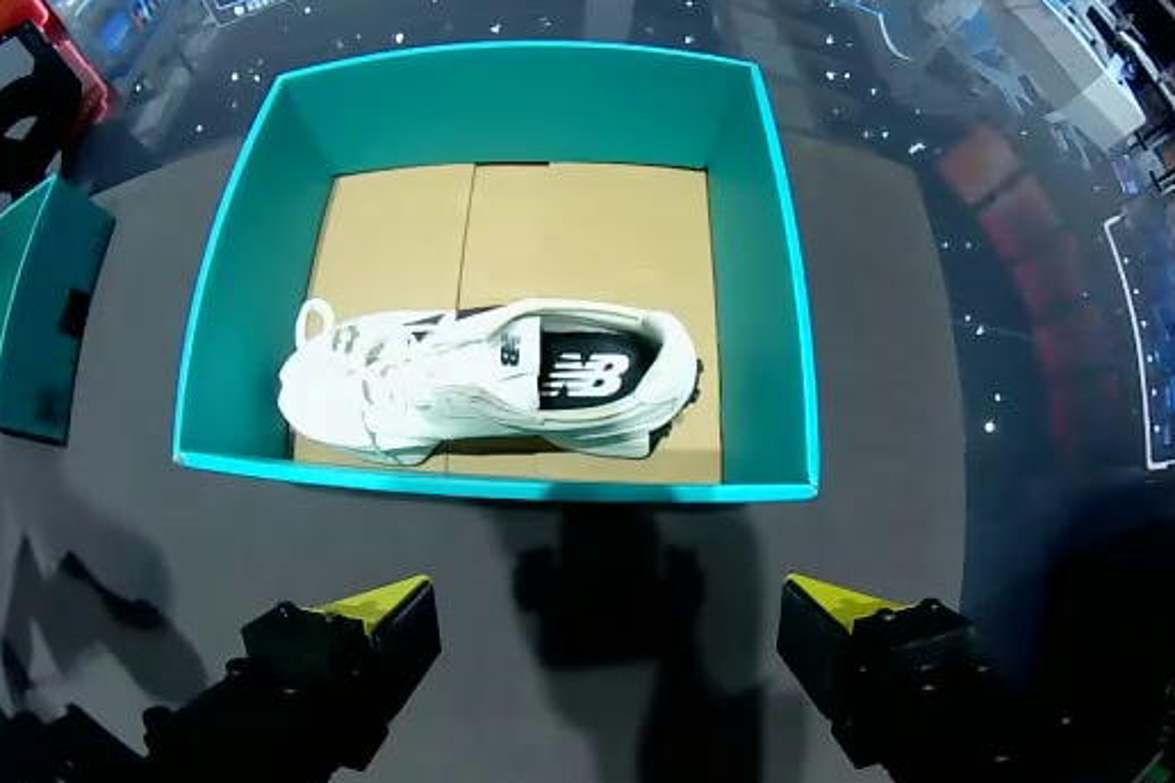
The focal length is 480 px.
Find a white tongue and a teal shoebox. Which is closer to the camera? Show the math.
White tongue: pixel (504, 372), depth ≈ 25.5 cm
Teal shoebox: pixel (520, 103), depth ≈ 31.6 cm
Comparison: 25.5 < 31.6
Closer to the camera: white tongue
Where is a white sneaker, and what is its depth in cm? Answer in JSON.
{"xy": [586, 376], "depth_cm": 31.4}
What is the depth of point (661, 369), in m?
0.250
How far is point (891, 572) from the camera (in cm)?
37.1
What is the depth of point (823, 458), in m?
0.381
